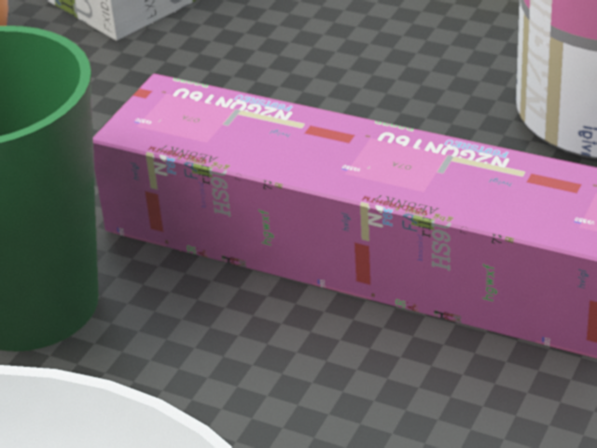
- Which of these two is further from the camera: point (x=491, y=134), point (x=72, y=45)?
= point (x=491, y=134)
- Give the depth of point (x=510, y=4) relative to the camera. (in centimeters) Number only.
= 65.1
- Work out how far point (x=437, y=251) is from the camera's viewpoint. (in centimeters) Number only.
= 48.0
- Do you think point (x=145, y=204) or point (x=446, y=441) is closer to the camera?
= point (x=446, y=441)
